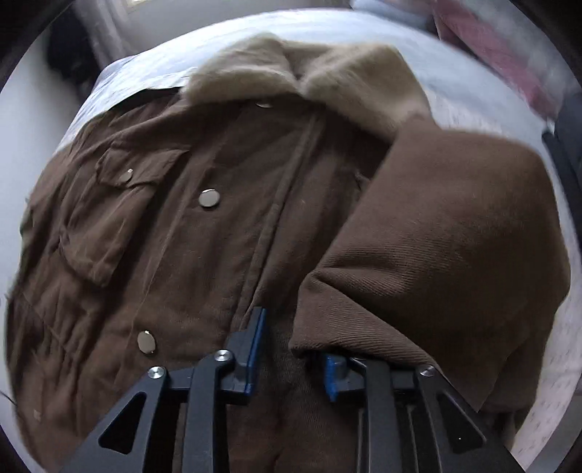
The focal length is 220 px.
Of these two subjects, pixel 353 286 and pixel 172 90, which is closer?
pixel 353 286

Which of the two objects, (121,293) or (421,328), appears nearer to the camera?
(421,328)

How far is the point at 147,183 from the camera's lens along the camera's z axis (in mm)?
155

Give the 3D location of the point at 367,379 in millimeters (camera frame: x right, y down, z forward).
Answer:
(25, 42, 62)

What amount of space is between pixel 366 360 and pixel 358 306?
0.024 metres

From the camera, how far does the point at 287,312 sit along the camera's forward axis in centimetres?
12.6

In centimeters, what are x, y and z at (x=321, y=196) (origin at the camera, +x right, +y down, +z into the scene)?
(1.9, -3.6, 14.1)

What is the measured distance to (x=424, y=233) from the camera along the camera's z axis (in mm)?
88

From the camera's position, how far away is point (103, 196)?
0.159 metres

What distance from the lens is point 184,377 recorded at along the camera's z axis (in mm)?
68

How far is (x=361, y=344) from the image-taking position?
0.078 m

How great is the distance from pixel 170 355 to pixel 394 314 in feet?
0.428

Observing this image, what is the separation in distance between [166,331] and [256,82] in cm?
20.2

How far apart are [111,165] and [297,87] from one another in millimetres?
198

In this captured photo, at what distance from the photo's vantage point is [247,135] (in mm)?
161

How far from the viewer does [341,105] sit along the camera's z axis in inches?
5.52

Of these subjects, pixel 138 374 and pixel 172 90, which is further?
pixel 172 90
